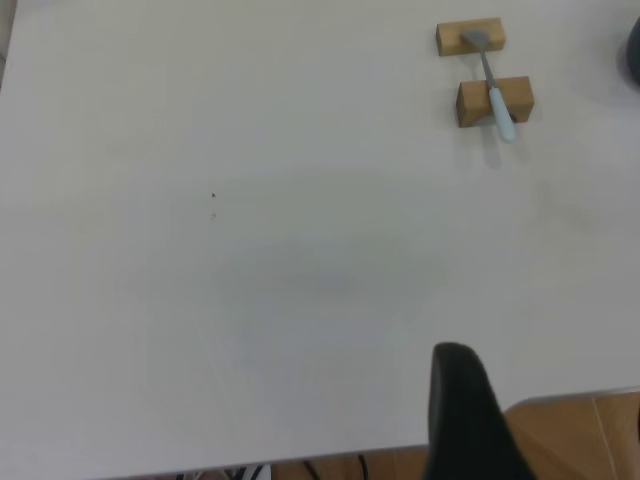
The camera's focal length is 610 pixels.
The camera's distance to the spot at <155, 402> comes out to 47.9 cm.
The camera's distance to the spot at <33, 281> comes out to 53.2 cm.
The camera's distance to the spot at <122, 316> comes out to 51.2 cm.
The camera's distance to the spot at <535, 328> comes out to 48.1 cm.
